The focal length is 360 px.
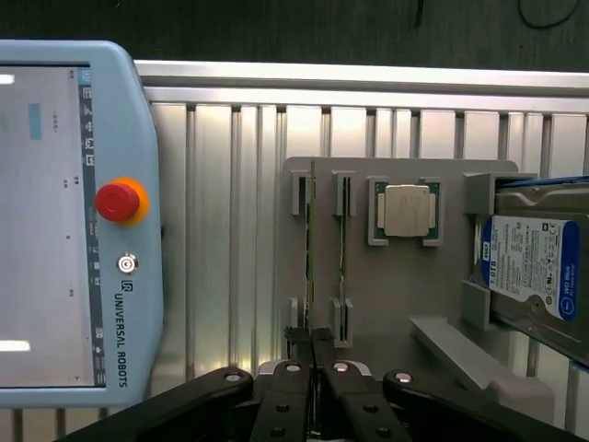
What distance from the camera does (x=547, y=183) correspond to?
0.764ft

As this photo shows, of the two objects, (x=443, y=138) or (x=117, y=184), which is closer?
(x=117, y=184)

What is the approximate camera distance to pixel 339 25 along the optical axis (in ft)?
3.80

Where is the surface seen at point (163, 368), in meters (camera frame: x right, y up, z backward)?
(-0.120, -0.132, -0.330)

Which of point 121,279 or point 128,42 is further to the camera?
point 128,42

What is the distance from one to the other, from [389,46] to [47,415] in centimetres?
124.5

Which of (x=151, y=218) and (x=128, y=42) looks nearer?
(x=151, y=218)

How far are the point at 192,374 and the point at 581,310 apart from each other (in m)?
0.30

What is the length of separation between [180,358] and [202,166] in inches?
6.93

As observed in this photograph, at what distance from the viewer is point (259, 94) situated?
318 millimetres

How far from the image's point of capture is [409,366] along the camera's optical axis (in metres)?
0.33

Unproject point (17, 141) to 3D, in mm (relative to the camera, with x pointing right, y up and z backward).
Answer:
(-218, 66, -282)

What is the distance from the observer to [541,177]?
0.33m

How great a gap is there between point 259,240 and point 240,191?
4.7cm

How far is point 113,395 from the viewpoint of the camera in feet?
0.98

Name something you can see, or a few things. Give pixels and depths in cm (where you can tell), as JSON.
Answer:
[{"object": "slatted aluminium table", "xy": [230, 230], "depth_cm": 32.6}, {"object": "holder", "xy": [386, 294], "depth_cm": 32.1}, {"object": "blue-labelled hard drive", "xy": [529, 267], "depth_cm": 24.2}, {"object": "ram", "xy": [310, 244]}, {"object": "square silver processor", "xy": [408, 211], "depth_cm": 30.4}, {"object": "light blue teach pendant", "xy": [74, 221], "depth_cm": 28.9}]

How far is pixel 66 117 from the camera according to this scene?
281 mm

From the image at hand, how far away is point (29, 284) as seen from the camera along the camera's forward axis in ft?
0.96
